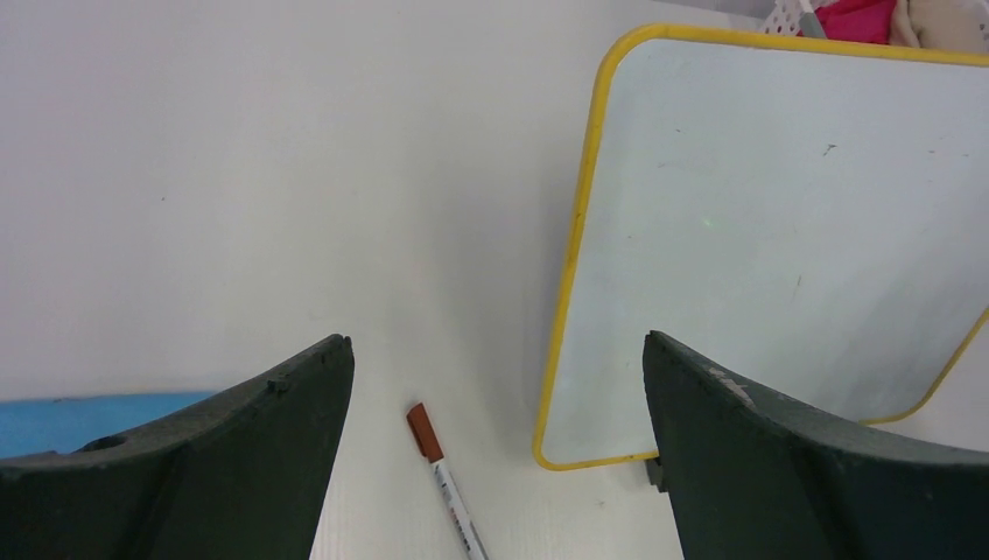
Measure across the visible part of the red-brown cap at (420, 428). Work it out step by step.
True size ≈ 4.0 cm
Edge pixels: (413, 408), (434, 461)
Apparent size = √((434 − 413)² + (461 − 408)²) = 57 px
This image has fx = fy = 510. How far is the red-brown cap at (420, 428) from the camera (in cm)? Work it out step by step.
Depth = focal length × true size ÷ apparent size = 510 × 4.0 ÷ 57 = 35.8 cm
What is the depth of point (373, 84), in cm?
47.1
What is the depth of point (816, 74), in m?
0.24
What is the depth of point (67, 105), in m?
0.40
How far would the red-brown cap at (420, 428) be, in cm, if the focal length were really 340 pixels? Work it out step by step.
Depth = focal length × true size ÷ apparent size = 340 × 4.0 ÷ 57 = 23.9 cm
